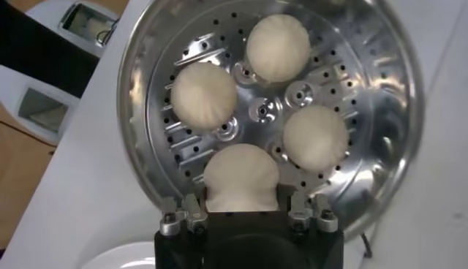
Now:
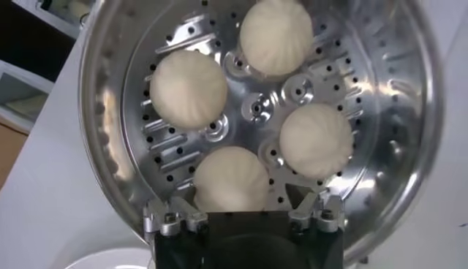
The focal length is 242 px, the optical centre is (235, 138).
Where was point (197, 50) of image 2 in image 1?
[209, 61]
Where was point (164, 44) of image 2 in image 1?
[181, 57]
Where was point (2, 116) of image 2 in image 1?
[26, 127]
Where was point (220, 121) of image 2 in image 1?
[230, 123]
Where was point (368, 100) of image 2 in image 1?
[362, 102]
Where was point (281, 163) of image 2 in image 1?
[286, 159]
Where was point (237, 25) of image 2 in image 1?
[244, 39]
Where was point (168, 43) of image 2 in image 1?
[185, 57]
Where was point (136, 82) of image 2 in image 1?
[158, 91]
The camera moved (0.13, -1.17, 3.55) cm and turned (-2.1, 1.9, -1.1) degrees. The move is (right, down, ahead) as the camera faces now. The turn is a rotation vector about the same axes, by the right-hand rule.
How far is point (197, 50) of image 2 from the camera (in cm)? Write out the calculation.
Match in image 1: (209, 61)
Lens distortion: small
Corrected for the turn = (209, 61) rotated by (2.1, -1.9, 1.1) degrees = (202, 50)
Disparity in x = 202 - 197 = 5 px, too small to triangulate
Estimated depth ≈ 25.6 cm
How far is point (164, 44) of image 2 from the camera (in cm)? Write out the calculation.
Match in image 1: (181, 57)
Lens distortion: small
Corrected for the turn = (181, 57) rotated by (2.1, -1.9, 1.1) degrees = (173, 45)
Disparity in x = 173 - 164 = 9 px, too small to triangulate
Estimated depth ≈ 25.0 cm
